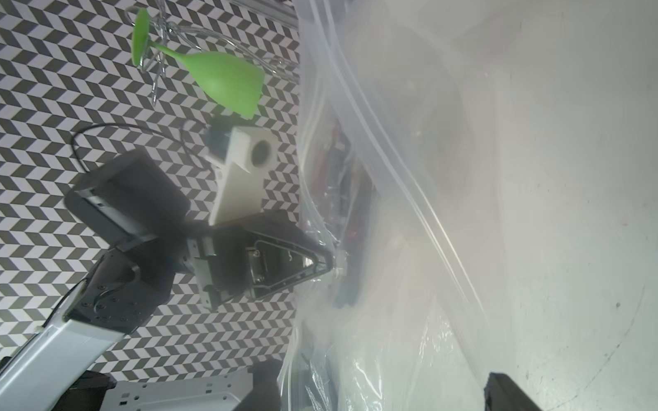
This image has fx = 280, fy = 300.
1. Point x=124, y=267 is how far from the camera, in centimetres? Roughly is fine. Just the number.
29
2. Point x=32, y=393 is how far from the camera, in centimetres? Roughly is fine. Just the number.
33
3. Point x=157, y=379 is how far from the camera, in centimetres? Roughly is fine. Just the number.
70
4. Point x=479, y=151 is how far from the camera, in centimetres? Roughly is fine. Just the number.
24
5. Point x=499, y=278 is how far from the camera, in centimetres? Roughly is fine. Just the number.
21
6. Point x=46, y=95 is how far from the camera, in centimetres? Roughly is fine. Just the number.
58
